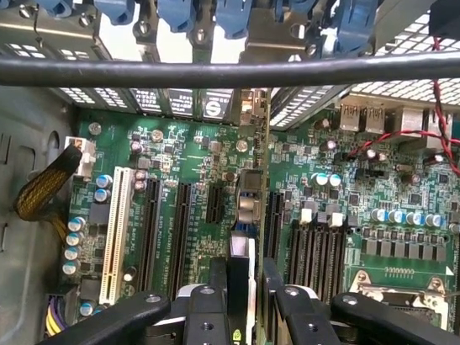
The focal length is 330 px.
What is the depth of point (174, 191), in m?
0.224
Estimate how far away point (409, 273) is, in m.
0.232
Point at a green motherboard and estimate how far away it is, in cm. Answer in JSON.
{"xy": [351, 187], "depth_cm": 23.3}
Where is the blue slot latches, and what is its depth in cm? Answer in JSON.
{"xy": [175, 1], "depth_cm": 10.5}
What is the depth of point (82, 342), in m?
0.079
